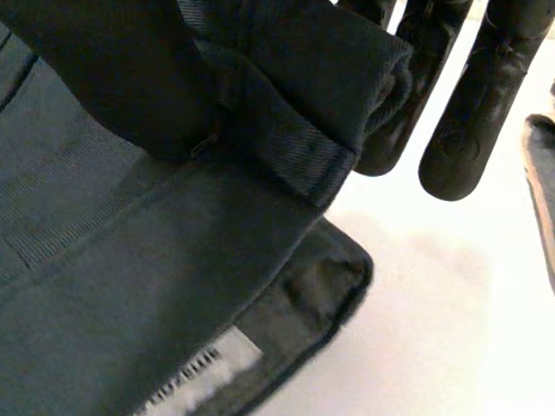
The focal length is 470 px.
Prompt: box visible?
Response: No.

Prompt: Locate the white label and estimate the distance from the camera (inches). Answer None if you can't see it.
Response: 168,407, 5.2 inches

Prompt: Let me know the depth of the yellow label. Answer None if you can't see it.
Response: None

